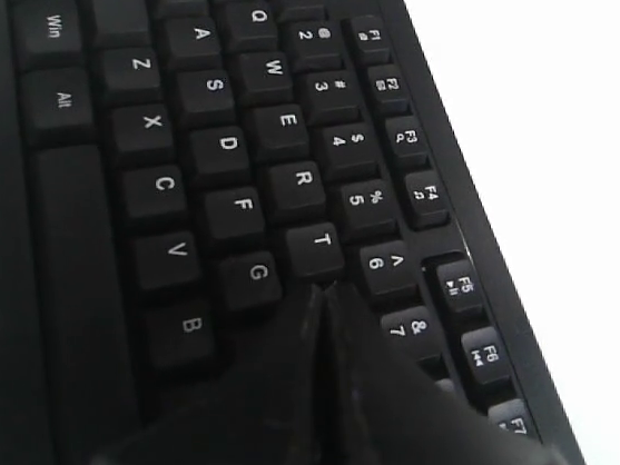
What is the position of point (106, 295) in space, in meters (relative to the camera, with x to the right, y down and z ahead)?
(-0.048, 0.015, 0.132)

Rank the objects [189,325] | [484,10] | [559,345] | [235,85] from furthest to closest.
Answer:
[484,10] > [559,345] > [235,85] > [189,325]

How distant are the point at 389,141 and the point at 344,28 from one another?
0.141ft

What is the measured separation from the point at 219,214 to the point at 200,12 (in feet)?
0.218

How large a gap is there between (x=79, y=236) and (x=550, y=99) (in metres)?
0.179

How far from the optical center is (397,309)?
0.483ft

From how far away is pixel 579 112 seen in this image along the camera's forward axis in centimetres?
21.6

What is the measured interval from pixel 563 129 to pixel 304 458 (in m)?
0.195

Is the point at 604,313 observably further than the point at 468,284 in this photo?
Yes

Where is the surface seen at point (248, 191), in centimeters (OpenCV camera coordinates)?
(-1.7, -1.1, 14.8)

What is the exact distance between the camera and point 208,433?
62mm

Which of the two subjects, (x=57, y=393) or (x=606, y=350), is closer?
(x=57, y=393)

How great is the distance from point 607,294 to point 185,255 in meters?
0.144

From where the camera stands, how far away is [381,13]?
182mm

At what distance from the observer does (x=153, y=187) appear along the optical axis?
0.142 m

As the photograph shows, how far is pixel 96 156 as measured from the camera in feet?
0.466

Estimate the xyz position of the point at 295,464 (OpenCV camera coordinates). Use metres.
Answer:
(-0.001, 0.022, 0.053)

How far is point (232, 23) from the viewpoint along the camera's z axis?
16.4 centimetres

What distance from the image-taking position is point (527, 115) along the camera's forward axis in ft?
0.685

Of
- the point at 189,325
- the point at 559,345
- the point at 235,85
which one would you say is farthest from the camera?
the point at 559,345

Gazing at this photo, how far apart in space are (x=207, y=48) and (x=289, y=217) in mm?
57

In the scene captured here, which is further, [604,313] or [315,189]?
[604,313]

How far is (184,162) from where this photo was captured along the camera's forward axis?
148 mm
